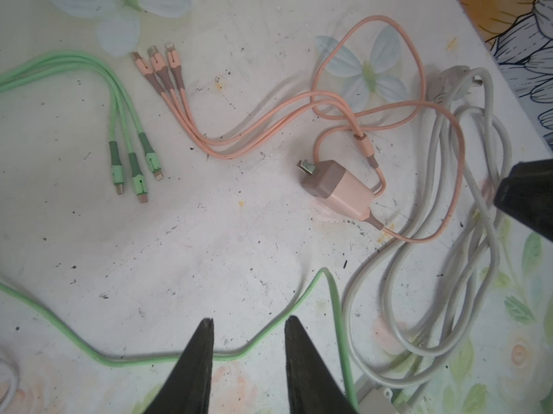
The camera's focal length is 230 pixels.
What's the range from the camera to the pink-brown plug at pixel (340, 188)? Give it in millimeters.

190mm

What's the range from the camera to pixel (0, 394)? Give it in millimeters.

145mm

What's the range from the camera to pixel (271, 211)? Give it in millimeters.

215mm

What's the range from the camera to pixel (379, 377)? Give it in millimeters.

227mm

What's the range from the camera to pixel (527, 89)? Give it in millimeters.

373mm

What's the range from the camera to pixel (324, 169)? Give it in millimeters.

193mm

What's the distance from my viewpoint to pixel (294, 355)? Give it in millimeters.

78mm

